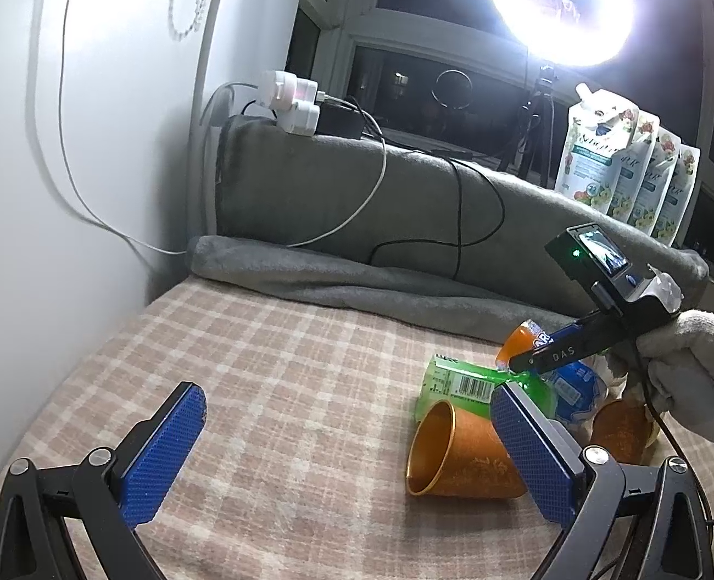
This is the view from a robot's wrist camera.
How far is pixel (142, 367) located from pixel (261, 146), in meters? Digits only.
0.29
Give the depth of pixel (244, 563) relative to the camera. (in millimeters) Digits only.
138
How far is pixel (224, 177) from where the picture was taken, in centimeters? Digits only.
40
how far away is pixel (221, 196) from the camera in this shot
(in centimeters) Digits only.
41
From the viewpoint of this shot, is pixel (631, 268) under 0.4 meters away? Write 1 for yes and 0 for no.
1
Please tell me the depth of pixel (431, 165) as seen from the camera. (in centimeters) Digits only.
37
